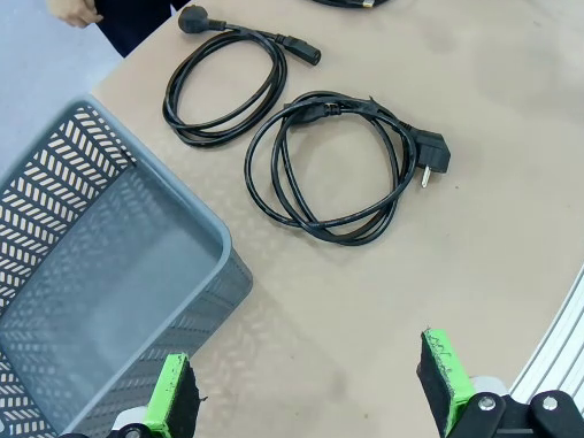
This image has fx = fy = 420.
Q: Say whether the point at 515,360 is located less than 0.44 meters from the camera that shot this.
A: yes
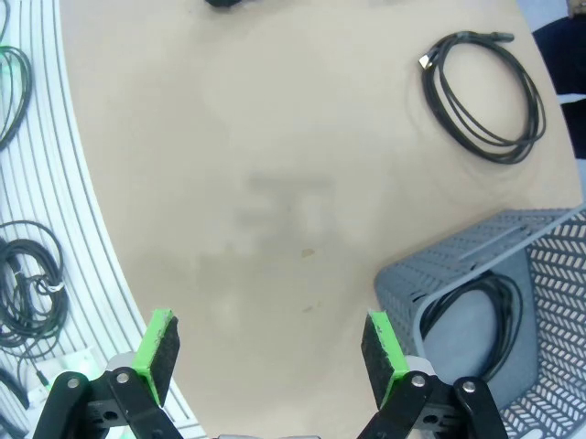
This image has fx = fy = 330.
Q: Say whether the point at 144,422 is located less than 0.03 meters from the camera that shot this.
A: no
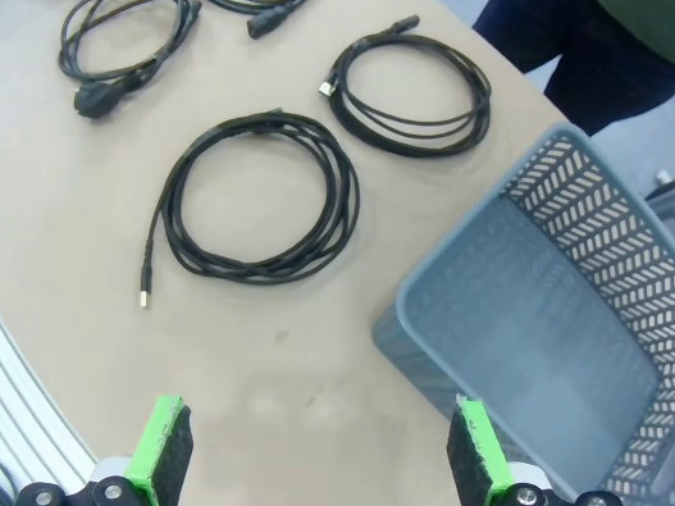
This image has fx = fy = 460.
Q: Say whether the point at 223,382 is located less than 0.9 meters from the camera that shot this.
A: yes
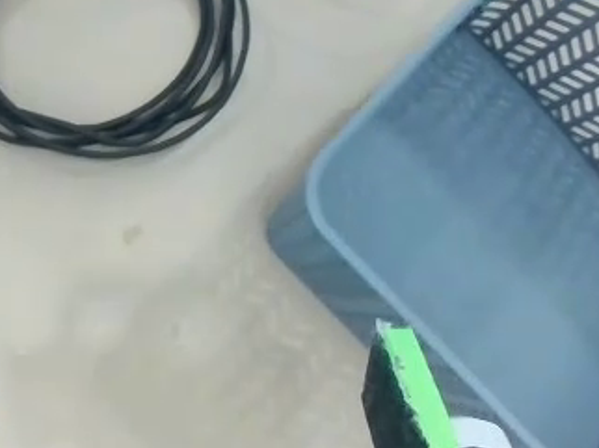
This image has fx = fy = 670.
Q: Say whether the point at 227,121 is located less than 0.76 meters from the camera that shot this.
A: yes
